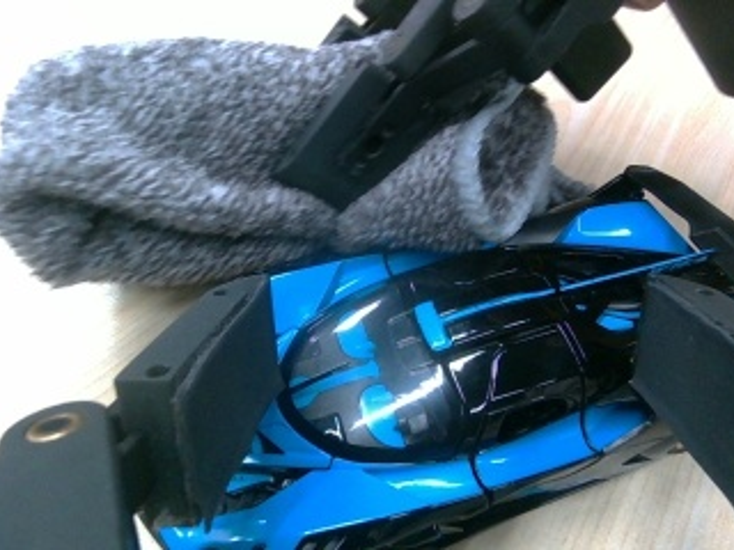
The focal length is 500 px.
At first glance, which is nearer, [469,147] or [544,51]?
[544,51]

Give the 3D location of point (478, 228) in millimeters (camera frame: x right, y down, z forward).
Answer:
(27, -11, 118)

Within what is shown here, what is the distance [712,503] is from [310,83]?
0.14 m

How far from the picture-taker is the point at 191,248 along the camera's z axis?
12.6cm

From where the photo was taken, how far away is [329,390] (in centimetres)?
10.4

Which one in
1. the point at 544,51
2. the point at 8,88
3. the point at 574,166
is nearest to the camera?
the point at 544,51

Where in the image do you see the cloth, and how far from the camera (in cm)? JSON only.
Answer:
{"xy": [154, 193], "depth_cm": 11.4}

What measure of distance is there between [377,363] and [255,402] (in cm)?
3.2

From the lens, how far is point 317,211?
0.13 meters

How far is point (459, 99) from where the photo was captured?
0.358 feet

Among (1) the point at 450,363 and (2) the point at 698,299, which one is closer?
(2) the point at 698,299

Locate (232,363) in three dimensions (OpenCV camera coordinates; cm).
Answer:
(-1.9, 1.3, 7.3)

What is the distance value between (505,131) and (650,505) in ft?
0.31

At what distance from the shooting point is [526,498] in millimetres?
99

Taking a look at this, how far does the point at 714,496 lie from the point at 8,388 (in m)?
0.17

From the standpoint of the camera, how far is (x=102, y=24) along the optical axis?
0.26m

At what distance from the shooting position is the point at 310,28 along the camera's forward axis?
0.871ft

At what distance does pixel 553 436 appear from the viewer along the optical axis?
96mm
